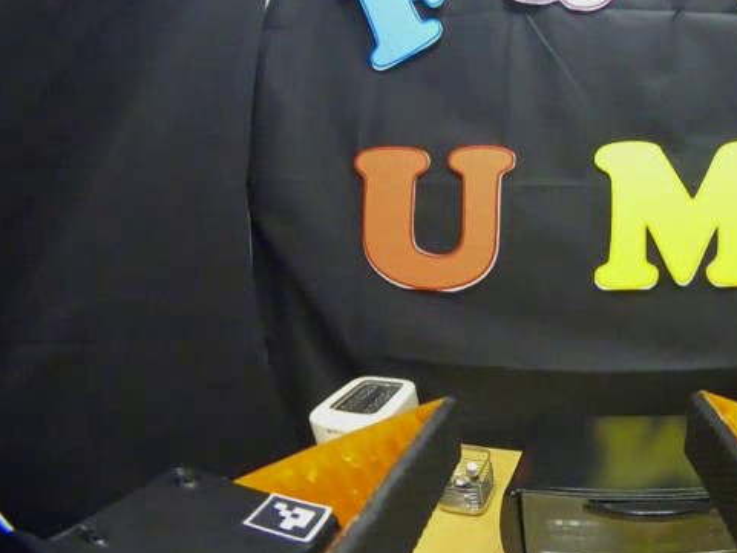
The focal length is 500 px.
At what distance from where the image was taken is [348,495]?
0.103 meters

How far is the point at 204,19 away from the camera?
0.837m

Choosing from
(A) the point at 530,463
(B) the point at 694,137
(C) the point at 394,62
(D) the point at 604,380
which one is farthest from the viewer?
(C) the point at 394,62

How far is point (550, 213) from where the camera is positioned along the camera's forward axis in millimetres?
752

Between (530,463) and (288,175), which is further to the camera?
(288,175)

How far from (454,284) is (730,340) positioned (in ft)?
1.591

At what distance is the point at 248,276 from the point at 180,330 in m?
0.200

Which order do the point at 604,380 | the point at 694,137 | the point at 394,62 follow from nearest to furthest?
1. the point at 694,137
2. the point at 604,380
3. the point at 394,62

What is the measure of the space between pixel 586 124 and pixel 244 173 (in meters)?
0.673

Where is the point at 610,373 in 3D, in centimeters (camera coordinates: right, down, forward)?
(38.2, 19.5, 72.8)

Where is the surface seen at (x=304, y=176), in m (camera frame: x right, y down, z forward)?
(-0.134, -0.211, 0.952)

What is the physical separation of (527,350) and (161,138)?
782 mm

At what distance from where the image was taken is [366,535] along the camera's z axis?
0.088m

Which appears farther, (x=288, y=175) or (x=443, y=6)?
(x=288, y=175)

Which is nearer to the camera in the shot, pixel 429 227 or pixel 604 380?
pixel 604 380

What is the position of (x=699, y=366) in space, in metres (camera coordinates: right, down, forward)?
(0.515, 0.193, 0.656)

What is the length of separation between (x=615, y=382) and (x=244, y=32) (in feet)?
3.435

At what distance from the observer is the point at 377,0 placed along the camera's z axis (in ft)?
2.795

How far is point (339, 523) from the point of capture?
0.091 meters

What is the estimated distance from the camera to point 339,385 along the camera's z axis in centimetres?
101.1

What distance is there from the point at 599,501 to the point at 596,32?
2.612 feet

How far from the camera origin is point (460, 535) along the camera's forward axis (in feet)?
1.903

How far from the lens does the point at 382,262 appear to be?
90.2 centimetres
